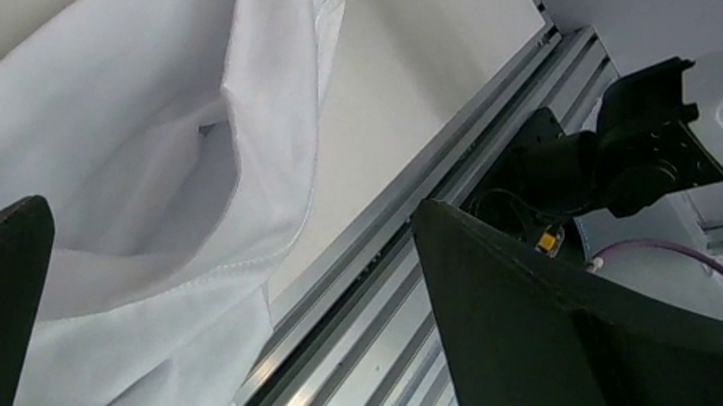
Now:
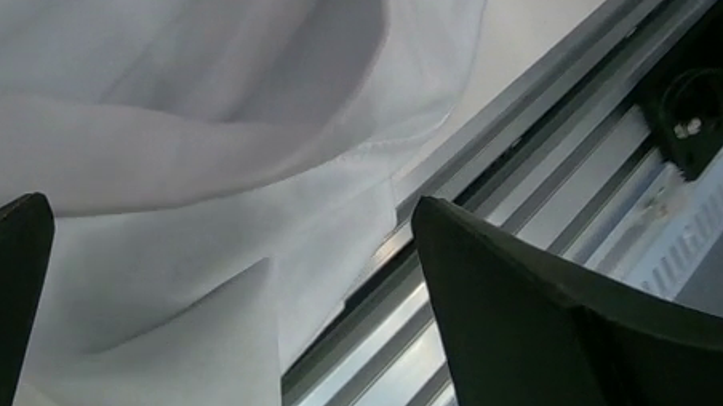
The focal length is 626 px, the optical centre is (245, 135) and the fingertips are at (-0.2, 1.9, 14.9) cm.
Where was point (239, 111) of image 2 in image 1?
[139, 246]
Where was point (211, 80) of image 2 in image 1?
[118, 225]
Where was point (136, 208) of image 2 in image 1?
[64, 318]
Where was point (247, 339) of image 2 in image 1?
out of view
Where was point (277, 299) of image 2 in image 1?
[180, 397]
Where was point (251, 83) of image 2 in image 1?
[148, 226]
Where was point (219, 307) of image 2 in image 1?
[132, 405]
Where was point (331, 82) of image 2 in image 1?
[205, 219]
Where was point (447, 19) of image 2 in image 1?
[287, 168]
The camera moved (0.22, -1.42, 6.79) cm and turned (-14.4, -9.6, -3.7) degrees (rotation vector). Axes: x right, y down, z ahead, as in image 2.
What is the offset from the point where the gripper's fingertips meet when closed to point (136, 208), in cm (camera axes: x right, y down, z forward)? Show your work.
Match in image 1: (64, 318)
Lens distortion: small
Corrected for the turn = (64, 318) rotated by (14.4, 9.6, 3.7) degrees = (173, 144)
Parallax in y = 144 - 208 = -64 px
Pixels from centre = 144 - 135 = 9 px
Depth = (focal length · move down - pixels from centre · move ahead) / parallax = (626 · (-1.42) - 9 · 6.79) / (-64) = (-888.92 - 61.11) / (-64) = -950.03 / (-64) = 14.8 cm
Right of the camera = (x - centre x) · depth / focal length = (136 - 245) · 14.8 / 626 = -2.6 cm
Down from the camera = (y - centre y) · depth / focal length = (208 - 135) · 14.8 / 626 = 1.7 cm
Offset = (right, down, depth) - fingertips = (-2.6, 1.7, 14.8) - (-0.2, 1.9, 14.9) = (-2.4, -0.2, -0.1) cm
Between the fingers? maybe
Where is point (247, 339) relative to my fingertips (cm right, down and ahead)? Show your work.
Match in image 1: out of view, so can't triangulate
Estimated depth ≈ 18.9 cm
Right of the camera = (x - centre x) · depth / focal length = (247 - 245) · 18.9 / 626 = 0.1 cm
Down from the camera = (y - centre y) · depth / focal length = (339 - 135) · 18.9 / 626 = 6.2 cm
Offset = (right, down, depth) - fingertips = (0.1, 6.2, 18.9) - (-0.2, 1.9, 14.9) = (0.3, 4.3, 4.0) cm
Between the fingers? no
